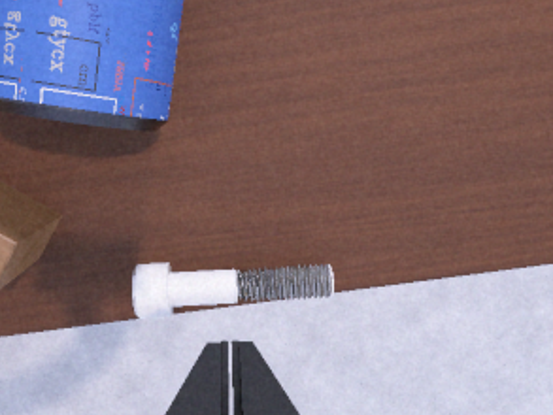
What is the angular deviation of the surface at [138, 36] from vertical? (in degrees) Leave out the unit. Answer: 45
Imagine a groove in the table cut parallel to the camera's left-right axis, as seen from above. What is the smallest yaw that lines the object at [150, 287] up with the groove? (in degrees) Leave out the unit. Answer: 2
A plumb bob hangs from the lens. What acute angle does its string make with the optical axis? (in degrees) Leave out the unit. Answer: 10
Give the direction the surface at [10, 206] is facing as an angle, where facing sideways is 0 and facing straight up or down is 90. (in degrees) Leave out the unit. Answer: 0
